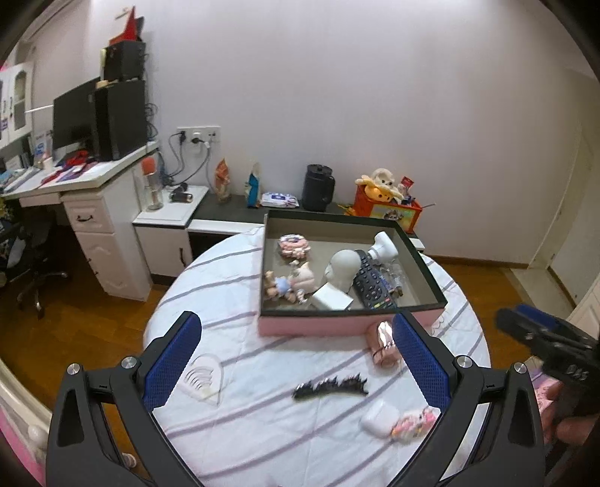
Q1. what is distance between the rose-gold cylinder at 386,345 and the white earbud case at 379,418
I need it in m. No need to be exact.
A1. Around 0.10 meters.

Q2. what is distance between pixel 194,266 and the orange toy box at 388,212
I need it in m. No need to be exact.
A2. Around 1.00 meters.

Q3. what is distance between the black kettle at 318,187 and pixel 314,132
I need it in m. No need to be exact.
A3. Around 0.30 meters.

